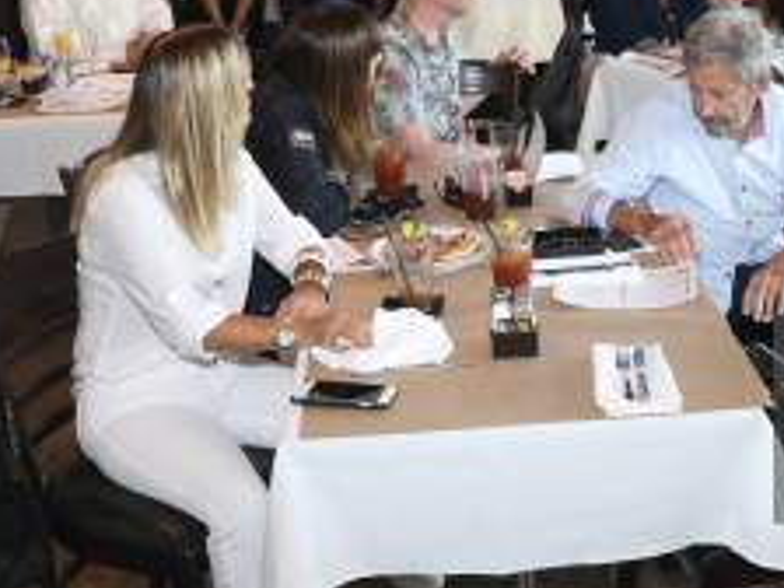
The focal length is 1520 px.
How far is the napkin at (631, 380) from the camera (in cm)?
247.5
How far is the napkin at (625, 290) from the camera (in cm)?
285.7
